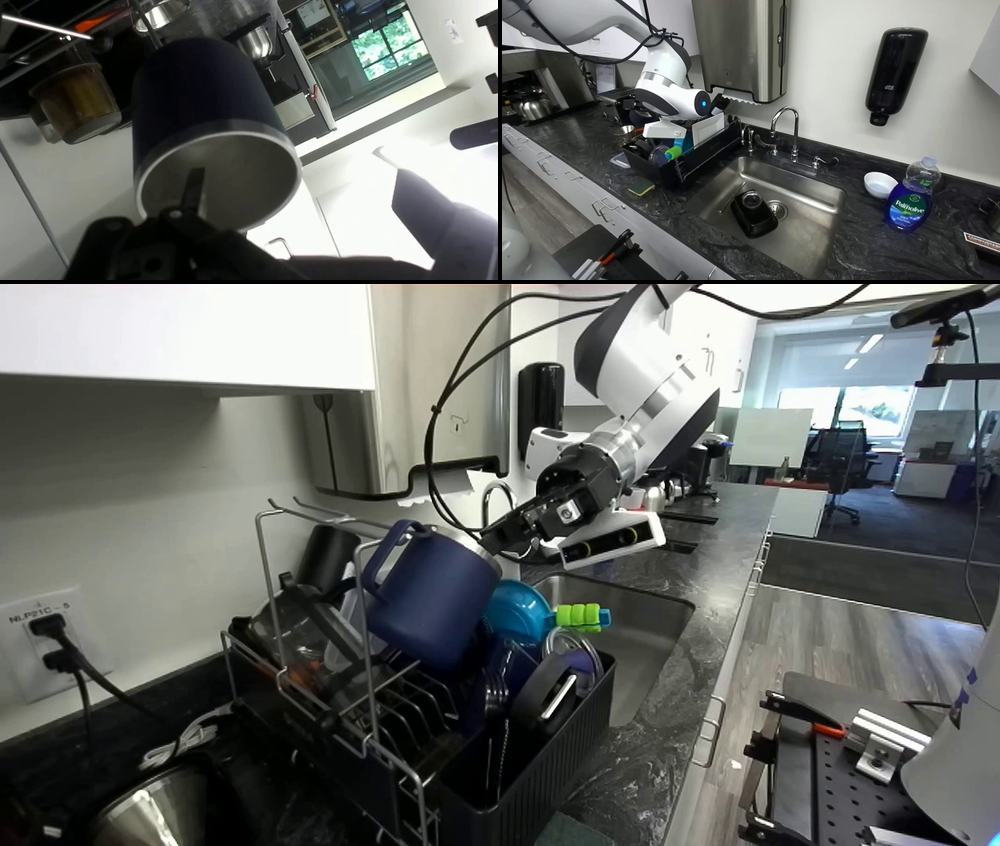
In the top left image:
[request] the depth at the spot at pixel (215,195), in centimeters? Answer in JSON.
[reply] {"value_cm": 21.6}
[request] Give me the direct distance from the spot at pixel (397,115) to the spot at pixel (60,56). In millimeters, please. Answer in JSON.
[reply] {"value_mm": 4289}
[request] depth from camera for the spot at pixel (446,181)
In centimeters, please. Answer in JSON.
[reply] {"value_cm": 340.3}
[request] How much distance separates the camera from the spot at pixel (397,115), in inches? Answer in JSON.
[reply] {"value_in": 167.4}
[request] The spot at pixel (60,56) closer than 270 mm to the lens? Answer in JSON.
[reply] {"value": false}
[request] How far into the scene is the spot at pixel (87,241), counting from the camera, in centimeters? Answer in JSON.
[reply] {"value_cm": 9.8}
